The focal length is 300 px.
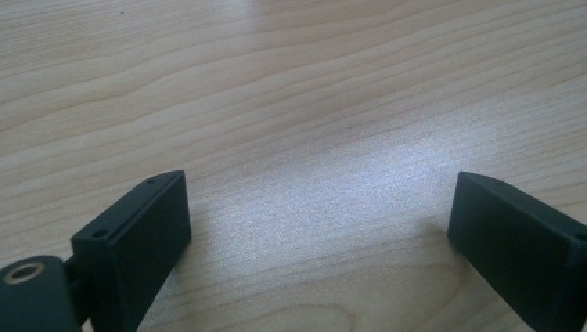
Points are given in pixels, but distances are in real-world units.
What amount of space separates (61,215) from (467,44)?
186mm

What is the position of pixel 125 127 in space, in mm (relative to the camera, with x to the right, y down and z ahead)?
(-68, -16, 121)

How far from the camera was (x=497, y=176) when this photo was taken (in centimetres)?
11.2

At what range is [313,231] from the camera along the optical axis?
0.102 m

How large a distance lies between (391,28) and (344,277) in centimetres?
12.2

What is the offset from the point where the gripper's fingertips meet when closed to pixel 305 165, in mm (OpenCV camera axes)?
(-5, -8, 0)

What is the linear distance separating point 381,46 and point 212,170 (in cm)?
9.8

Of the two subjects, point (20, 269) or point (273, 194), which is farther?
point (273, 194)

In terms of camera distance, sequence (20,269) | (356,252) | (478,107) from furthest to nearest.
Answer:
(478,107)
(356,252)
(20,269)

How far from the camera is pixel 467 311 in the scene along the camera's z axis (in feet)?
0.298

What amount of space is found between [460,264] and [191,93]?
12.2 centimetres

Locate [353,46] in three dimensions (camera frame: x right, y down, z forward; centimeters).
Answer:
(2.9, -5.7, 14.3)

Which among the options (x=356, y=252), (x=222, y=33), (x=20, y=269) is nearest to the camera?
(x=20, y=269)

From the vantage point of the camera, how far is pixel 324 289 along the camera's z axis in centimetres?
9.4

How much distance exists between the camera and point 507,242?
0.064 metres

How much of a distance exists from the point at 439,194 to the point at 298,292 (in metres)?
0.061

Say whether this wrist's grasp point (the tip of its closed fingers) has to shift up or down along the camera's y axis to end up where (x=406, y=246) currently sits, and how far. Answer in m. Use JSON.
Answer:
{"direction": "down", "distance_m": 0.020}

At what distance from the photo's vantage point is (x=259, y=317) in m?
0.091

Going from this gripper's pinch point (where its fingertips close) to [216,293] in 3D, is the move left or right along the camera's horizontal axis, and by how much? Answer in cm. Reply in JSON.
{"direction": "left", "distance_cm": 3.4}

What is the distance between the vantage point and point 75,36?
0.147m

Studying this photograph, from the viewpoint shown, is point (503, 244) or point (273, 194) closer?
point (503, 244)

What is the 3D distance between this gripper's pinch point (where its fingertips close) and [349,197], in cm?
1.2

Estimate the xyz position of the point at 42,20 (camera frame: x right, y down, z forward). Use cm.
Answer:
(-12.8, -7.5, 15.3)

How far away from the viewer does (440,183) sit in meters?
0.110

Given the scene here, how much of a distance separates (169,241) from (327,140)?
0.223 ft

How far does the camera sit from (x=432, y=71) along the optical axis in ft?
0.445
